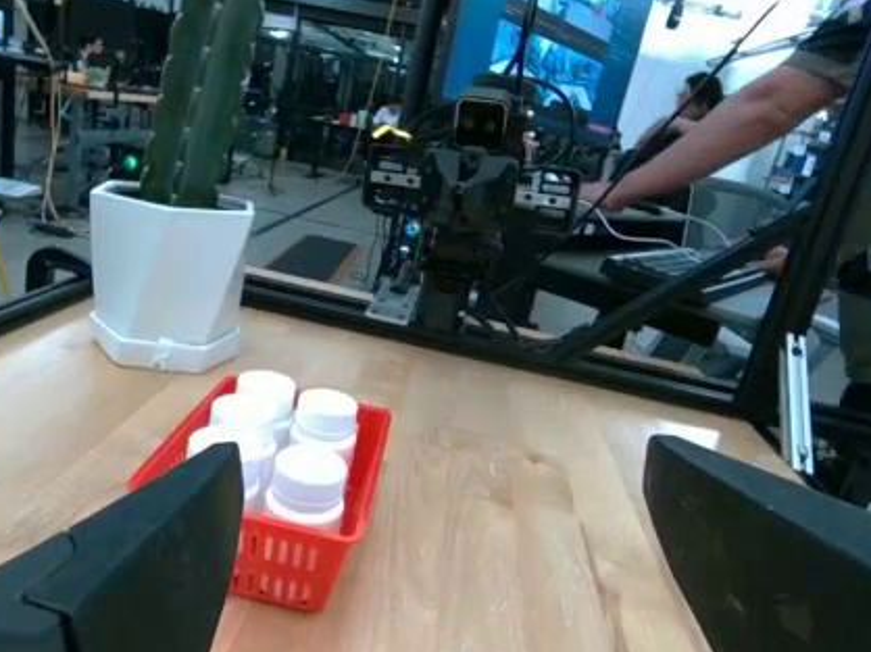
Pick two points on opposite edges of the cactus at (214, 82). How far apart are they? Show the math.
Actual span ≈ 6.2 cm
Endpoints: (165, 71), (243, 89)
Apparent span = sqrt((243 - 165)^2 + (89 - 71)^2) = 80 px
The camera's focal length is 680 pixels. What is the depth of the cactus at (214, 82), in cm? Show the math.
Depth = focal length * actual span / apparent span = 680 * 6.2 / 80 = 52.7 cm
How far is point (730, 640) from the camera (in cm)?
8.6
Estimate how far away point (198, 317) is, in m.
0.576
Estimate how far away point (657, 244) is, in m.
1.307
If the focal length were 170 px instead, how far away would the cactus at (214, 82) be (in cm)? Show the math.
Depth = focal length * actual span / apparent span = 170 * 6.2 / 80 = 13.2 cm
